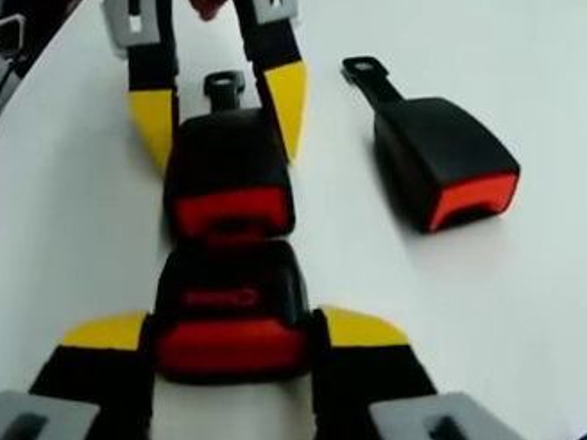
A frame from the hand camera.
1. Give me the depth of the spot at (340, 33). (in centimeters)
30 cm
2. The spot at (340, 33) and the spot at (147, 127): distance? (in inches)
8 in
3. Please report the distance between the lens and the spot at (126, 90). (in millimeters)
249 mm
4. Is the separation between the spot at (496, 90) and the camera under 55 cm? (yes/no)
yes
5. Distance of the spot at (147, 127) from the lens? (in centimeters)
17 cm
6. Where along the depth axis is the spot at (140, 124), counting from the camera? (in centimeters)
17 cm
